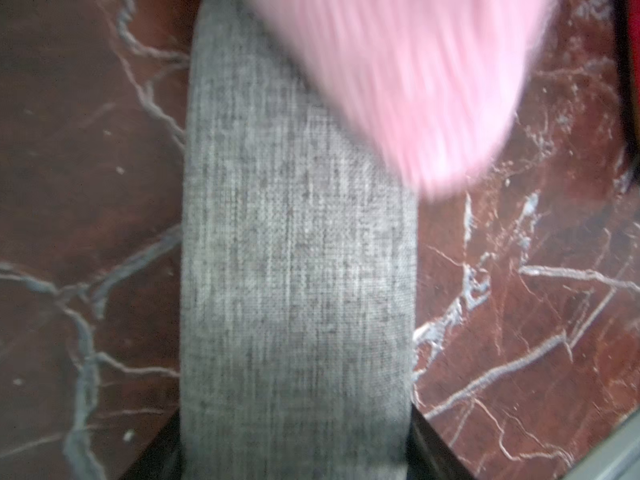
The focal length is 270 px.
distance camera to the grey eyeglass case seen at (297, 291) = 6 cm.
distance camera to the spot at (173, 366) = 9 cm.
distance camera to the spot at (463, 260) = 14 cm.
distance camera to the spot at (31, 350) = 7 cm.
